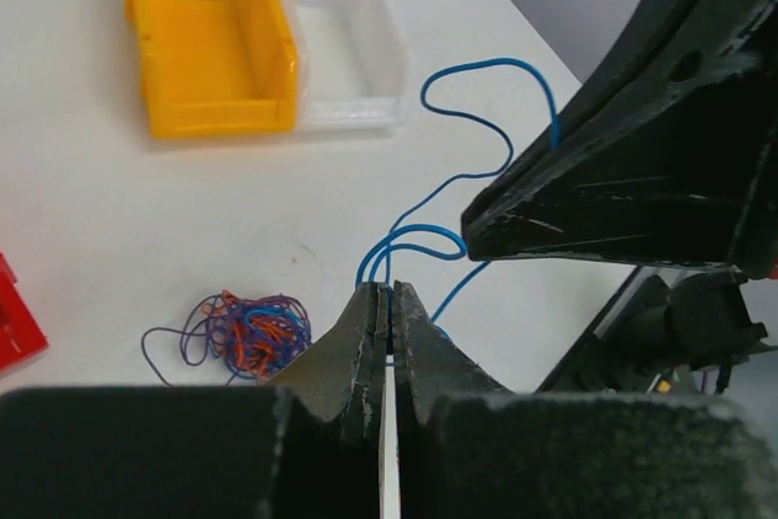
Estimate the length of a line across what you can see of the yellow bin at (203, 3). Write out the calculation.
Actual size ≈ 12.0 cm
Opposite edges: (138, 34), (288, 25)
Apparent size = √((288 - 138)² + (34 - 25)²) = 150 px
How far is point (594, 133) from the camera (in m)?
0.145
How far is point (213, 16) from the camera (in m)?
0.526
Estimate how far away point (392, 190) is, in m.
0.533
